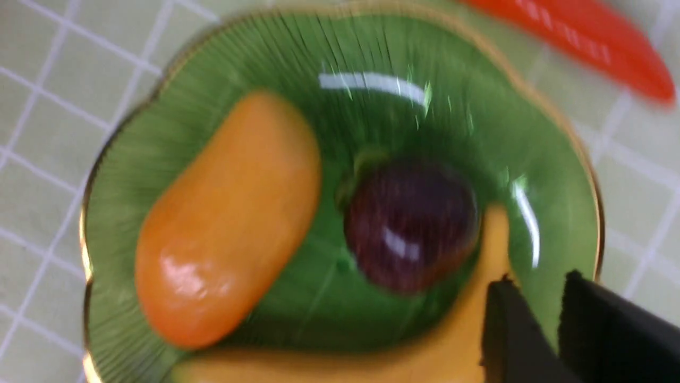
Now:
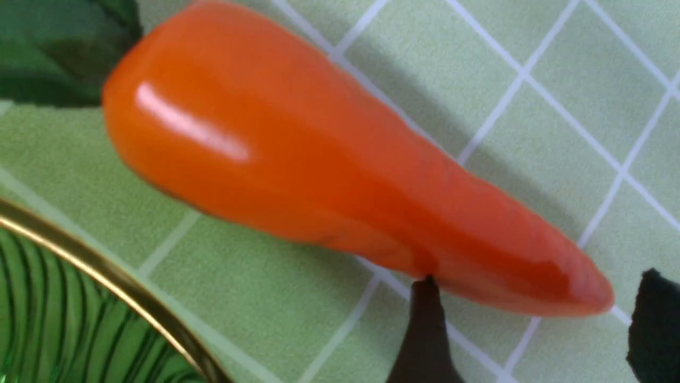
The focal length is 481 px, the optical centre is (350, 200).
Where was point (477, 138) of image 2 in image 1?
out of view
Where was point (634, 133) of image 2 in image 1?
out of view
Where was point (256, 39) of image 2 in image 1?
out of view
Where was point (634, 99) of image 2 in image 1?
out of view
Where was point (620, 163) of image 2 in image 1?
out of view
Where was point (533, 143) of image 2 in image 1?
out of view
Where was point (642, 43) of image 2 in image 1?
out of view
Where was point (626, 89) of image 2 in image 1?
out of view
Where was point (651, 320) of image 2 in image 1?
on the gripper
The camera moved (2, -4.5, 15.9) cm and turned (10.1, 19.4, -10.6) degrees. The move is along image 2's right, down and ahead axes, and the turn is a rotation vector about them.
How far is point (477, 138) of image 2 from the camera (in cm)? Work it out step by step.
Match in image 1: out of view, so can't triangulate
Depth: about 14.9 cm
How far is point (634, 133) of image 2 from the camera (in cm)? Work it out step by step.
Match in image 1: out of view, so can't triangulate
Depth: about 16.7 cm
